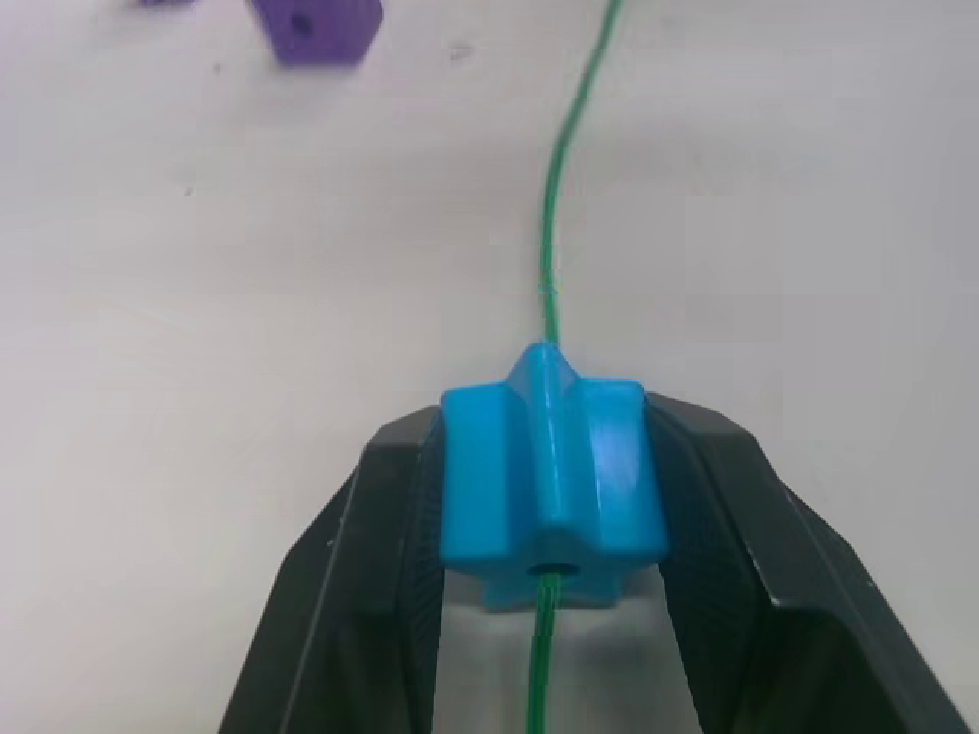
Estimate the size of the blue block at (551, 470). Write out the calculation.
Actual span: about 3.2 cm
Endpoints: (548, 344), (555, 567)
Span in pixels = sqrt((555 - 548)^2 + (567 - 344)^2) = 223 px
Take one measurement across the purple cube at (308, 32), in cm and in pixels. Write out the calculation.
Actual span: about 3.3 cm
Endpoints: (266, 32), (375, 32)
Span in pixels = 375 - 266 = 109 px
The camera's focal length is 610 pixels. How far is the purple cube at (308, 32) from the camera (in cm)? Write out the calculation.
Distance from the camera = focal length * actual span / span in pixels = 610 * 3.3 / 109 = 18.5 cm
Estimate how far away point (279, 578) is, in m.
0.065
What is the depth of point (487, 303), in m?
0.128
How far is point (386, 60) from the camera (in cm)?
18.5
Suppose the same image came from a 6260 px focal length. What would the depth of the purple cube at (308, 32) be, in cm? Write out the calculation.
Distance from the camera = focal length * actual span / span in pixels = 6260 * 3.3 / 109 = 189.5 cm
